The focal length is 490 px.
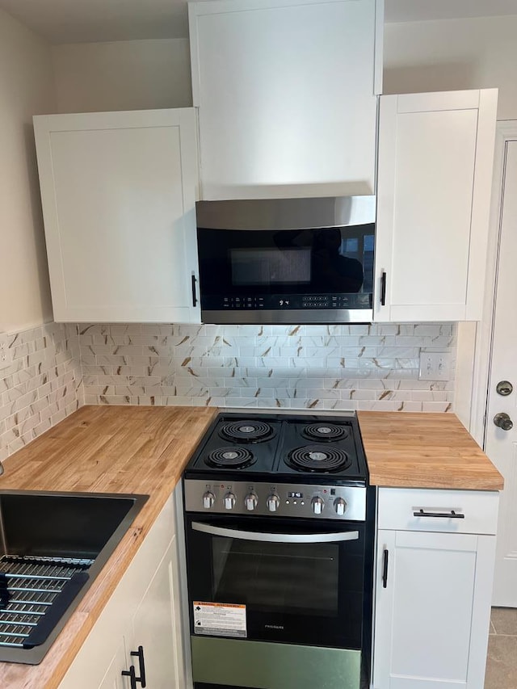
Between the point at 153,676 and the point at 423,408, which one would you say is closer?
the point at 153,676

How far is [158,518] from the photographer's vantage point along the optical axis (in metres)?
1.50

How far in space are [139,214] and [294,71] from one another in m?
0.76

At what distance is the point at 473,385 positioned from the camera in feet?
7.30

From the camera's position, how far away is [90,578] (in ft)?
3.64

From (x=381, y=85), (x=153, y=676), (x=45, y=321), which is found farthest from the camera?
(x=45, y=321)

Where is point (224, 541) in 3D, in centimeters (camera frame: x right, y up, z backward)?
(-12, -70, -175)

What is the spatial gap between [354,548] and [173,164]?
1.51 m

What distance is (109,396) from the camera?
2365mm

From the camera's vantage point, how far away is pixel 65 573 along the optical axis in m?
1.44

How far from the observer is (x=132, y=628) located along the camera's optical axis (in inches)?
49.9

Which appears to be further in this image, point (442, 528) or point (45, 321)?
point (45, 321)

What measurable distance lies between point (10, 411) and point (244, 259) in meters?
1.02

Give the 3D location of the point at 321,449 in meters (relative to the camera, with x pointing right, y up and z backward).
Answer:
(0.24, -0.40, -1.87)

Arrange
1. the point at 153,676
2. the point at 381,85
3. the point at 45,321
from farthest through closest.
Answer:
the point at 45,321 > the point at 381,85 > the point at 153,676

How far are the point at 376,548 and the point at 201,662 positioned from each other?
0.80m

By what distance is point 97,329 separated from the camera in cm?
230

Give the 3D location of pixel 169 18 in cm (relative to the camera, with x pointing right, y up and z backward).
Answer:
(-34, 123, -186)

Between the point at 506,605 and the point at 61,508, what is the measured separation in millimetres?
2135

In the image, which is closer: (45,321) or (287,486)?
(287,486)

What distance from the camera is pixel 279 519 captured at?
1702 millimetres

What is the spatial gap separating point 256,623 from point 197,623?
221 millimetres

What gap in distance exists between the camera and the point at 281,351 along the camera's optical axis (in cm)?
223
